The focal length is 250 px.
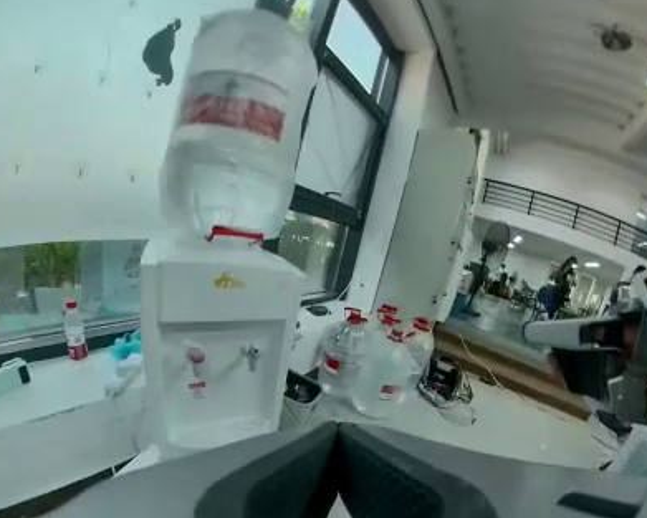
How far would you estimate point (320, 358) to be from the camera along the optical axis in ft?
4.749

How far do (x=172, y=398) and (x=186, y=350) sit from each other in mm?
127

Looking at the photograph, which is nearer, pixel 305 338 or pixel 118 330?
pixel 118 330

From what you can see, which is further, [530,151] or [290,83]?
[530,151]

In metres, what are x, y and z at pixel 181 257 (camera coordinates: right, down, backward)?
(-0.237, -0.009, -0.390)

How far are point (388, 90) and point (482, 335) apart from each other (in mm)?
2626

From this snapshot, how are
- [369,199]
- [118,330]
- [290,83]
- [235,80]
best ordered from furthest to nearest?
1. [369,199]
2. [118,330]
3. [290,83]
4. [235,80]

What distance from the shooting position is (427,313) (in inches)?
68.91

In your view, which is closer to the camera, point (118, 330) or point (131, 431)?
point (131, 431)

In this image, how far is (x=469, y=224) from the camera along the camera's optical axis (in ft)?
7.331

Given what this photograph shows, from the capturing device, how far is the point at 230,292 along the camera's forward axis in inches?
17.63

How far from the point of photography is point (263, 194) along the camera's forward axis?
50.1cm

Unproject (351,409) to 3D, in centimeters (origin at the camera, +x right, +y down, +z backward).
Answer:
(15.7, 84.8, -124.0)

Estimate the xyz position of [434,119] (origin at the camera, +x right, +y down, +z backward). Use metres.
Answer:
(0.969, -1.280, -2.052)

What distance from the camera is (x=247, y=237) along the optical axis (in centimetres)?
50.8

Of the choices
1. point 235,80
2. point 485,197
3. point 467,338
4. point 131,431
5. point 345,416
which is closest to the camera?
point 235,80

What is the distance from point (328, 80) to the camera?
4.524 ft

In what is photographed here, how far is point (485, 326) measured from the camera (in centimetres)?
277.1

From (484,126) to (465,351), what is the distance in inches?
103.03

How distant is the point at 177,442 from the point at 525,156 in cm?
782.4

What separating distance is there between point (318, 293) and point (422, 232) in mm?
916

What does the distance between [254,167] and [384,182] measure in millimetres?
1646

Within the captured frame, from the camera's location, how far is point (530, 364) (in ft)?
6.266
